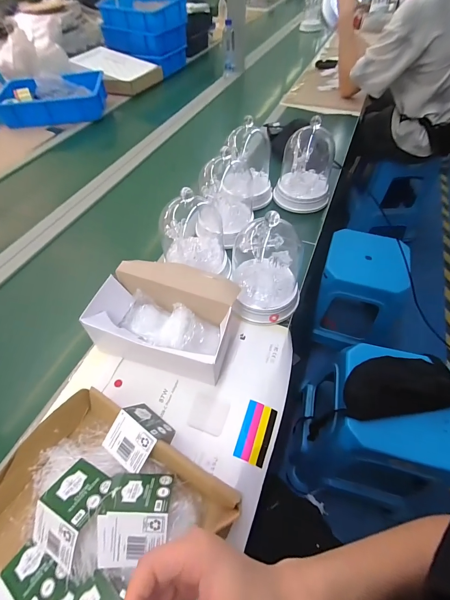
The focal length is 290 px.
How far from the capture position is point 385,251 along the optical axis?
1.03m

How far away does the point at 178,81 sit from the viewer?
1609mm

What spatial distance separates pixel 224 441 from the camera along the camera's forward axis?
17.58 inches

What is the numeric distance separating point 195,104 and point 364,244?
0.95 m

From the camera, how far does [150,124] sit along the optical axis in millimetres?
1455

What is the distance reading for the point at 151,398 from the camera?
0.49 metres

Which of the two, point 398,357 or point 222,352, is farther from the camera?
point 398,357

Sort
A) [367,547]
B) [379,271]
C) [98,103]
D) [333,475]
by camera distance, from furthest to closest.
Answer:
[98,103], [379,271], [333,475], [367,547]

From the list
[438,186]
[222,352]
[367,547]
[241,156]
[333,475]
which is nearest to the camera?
[367,547]

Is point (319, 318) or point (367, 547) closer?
point (367, 547)

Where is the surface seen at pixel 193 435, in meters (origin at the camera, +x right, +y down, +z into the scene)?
(-0.049, 0.216, 0.455)

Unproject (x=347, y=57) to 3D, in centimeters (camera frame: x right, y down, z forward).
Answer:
(47.9, -95.1, 111.9)

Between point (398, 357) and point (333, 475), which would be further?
point (333, 475)

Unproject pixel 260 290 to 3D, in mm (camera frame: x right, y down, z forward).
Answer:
(69, -19, 559)

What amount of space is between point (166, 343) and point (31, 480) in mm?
261

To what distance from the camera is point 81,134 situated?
107.1 centimetres

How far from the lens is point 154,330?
526 millimetres

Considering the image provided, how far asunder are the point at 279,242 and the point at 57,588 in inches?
22.82

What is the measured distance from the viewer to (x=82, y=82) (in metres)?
1.24

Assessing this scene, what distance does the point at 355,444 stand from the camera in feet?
2.27

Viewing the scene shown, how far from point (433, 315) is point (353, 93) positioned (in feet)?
4.38

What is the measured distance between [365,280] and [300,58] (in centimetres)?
205.8

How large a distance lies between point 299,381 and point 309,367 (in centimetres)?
9.4
